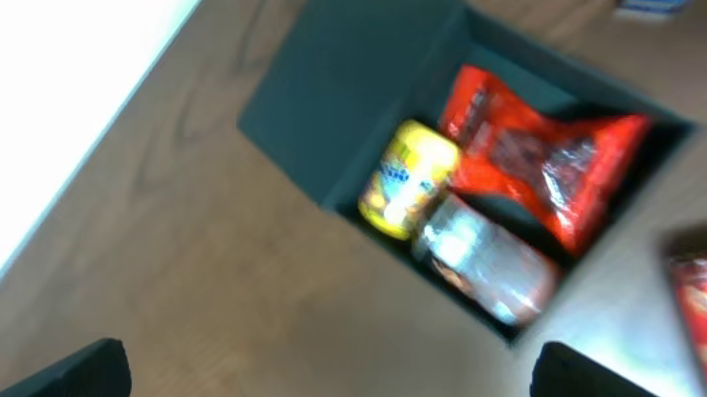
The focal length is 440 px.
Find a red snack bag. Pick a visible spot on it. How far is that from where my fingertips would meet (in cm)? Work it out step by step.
Where the fingertips would meet: at (321, 363), depth ≈ 9.5 cm
Red snack bag: at (544, 161), depth ≈ 33.7 cm
Forward = object depth − fingertip depth = 33.7 − 9.5 = 24.2 cm
Right of the fingertips ≈ 16.9 cm
Down from the fingertips ≈ -6.9 cm
Distance = √(forward² + right² + down²) = √(24.2² + 16.9² + (-6.9)²) = 30.3 cm
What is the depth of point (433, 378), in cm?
42.1
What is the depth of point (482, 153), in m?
0.362
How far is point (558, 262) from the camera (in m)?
0.360
